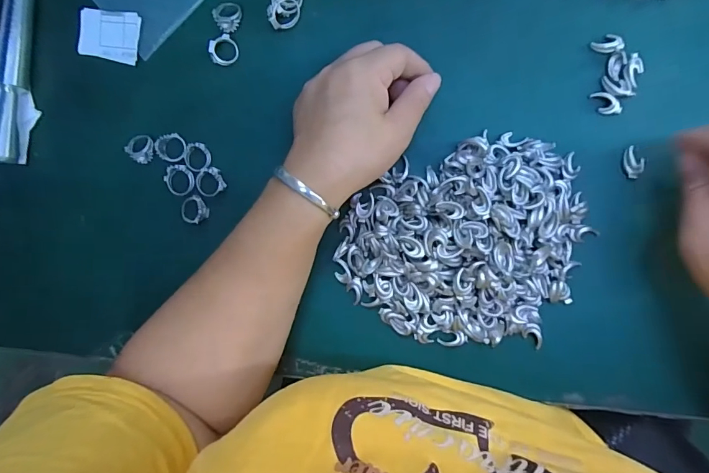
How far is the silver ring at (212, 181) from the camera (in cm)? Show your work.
Edges: (202, 168), (216, 196)
Actual size ≈ 2.3 cm
Size in the image = √((216 − 202)² + (196 − 168)²) = 31 px
Focal length ≈ 400 px
Distance from the camera = focal length × actual size / size in the image = 400 × 2.3 / 31 = 29.7 cm
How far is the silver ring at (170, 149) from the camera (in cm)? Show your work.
Edges: (154, 147), (186, 147)
Actual size ≈ 2.5 cm
Size in the image = 186 − 154 = 32 px
Distance from the camera = focal length × actual size / size in the image = 400 × 2.5 / 32 = 31.2 cm
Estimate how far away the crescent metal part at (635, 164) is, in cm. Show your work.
Edges: (633, 145), (633, 179)
Actual size ≈ 2.3 cm
Size in the image = 179 − 145 = 34 px
Distance from the camera = focal length × actual size / size in the image = 400 × 2.3 / 34 = 27.1 cm
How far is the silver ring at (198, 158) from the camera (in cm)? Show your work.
Edges: (197, 142), (197, 171)
Actual size ≈ 2.3 cm
Size in the image = 171 − 142 = 29 px
Distance from the camera = focal length × actual size / size in the image = 400 × 2.3 / 29 = 31.7 cm
